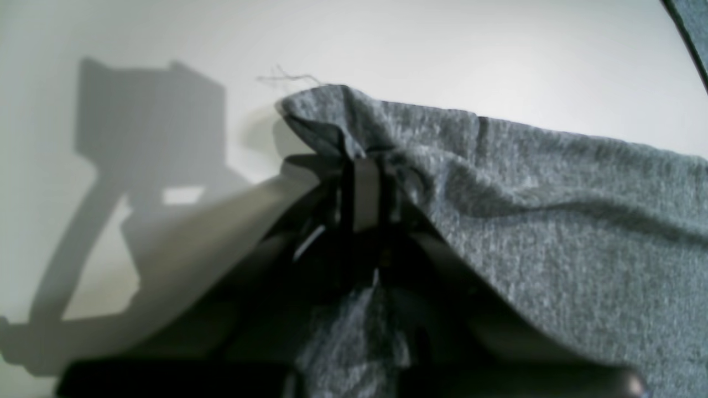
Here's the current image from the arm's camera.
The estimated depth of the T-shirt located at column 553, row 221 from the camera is 152 millimeters.
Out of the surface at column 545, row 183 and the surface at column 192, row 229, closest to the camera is the surface at column 192, row 229.
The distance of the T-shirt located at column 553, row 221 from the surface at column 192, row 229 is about 166 millimeters.
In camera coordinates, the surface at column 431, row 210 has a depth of 131 millimeters.
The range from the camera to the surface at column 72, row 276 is 100 millimeters.
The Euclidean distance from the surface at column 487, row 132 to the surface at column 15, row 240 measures 185 millimeters.
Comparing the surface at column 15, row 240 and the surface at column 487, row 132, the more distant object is the surface at column 487, row 132.
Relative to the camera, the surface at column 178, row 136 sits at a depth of 113 millimeters.
